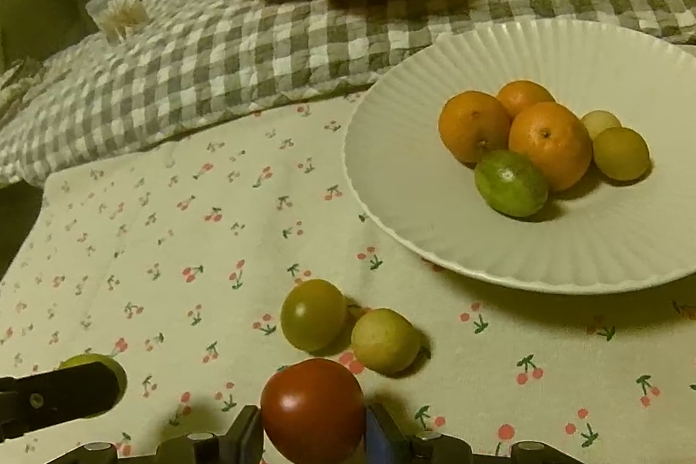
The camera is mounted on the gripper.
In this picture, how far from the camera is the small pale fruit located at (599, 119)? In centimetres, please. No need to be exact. approximately 19 cm
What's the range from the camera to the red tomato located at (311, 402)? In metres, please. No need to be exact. approximately 0.13 m
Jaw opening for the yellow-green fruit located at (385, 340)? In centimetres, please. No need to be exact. approximately 3 cm
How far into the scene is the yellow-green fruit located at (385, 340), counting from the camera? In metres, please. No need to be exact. approximately 0.18 m
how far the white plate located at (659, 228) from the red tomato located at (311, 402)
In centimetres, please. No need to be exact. approximately 15 cm
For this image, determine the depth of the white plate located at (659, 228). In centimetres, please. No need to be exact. approximately 15 cm
